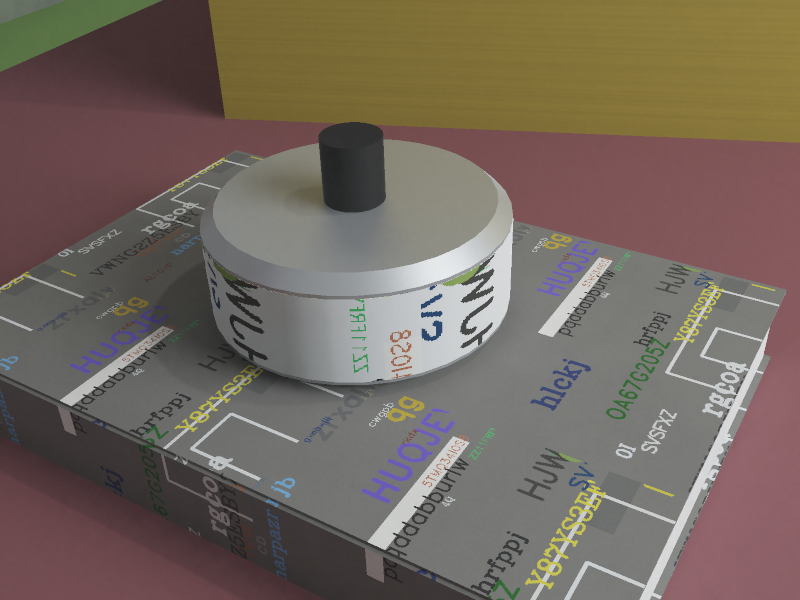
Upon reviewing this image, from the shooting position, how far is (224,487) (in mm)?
215

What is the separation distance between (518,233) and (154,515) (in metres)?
0.143

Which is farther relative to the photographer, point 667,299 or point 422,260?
point 667,299

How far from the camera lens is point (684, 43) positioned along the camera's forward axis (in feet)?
1.309

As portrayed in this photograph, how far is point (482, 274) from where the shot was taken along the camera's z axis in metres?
0.234

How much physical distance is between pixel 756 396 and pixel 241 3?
284 mm

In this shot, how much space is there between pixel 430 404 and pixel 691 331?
7.8cm

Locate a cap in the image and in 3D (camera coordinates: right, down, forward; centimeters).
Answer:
[352, 166], at (-1.2, -3.4, 23.7)

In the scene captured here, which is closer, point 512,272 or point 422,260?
point 422,260

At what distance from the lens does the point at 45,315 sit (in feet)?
0.892

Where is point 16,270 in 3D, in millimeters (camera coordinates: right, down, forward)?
(-141, -11, 343)

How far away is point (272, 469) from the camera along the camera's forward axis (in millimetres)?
216

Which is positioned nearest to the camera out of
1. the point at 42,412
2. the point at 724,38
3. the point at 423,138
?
the point at 42,412

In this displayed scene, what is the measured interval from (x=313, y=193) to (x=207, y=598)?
0.108 metres

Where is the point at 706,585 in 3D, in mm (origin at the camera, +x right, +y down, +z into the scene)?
(71, 66, 216)

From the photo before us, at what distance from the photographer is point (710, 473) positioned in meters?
0.245

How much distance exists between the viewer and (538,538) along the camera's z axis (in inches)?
7.73

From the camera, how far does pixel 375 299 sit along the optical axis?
22.0 cm
